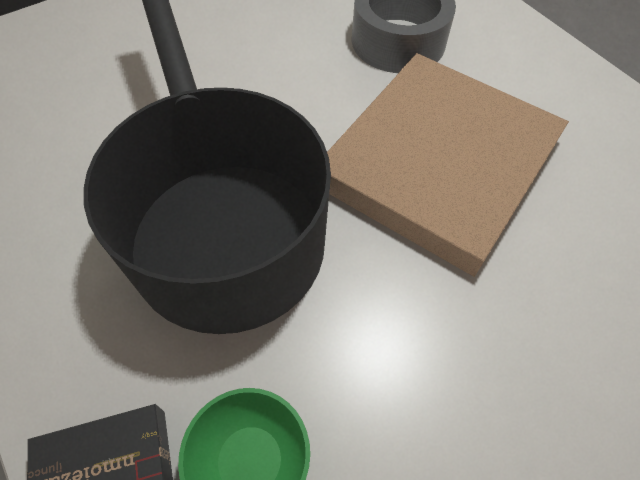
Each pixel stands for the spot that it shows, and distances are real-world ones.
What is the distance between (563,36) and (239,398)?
53.1 centimetres

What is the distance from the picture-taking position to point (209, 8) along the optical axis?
59.7 cm

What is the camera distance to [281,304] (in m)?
0.380

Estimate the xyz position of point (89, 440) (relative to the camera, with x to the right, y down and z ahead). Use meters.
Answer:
(-0.149, 0.130, 0.326)

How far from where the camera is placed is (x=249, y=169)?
46.9 cm

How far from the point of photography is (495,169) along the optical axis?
0.441 metres

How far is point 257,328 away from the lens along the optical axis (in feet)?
1.291

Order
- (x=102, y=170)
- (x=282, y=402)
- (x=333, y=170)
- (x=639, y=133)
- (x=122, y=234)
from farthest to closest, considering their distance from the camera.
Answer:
(x=639, y=133) → (x=333, y=170) → (x=122, y=234) → (x=102, y=170) → (x=282, y=402)

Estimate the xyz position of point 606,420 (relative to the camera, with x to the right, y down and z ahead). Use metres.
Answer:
(0.205, 0.129, 0.360)

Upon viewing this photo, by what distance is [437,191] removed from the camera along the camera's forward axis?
428 mm

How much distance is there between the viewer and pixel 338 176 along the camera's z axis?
435 millimetres

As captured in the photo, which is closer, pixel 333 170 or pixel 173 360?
pixel 173 360

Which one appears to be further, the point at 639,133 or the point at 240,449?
the point at 639,133

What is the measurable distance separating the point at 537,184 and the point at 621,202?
75 mm

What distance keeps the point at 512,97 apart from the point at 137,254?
37.5 centimetres

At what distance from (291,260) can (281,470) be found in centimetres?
14.1

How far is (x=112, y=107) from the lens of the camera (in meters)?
0.513
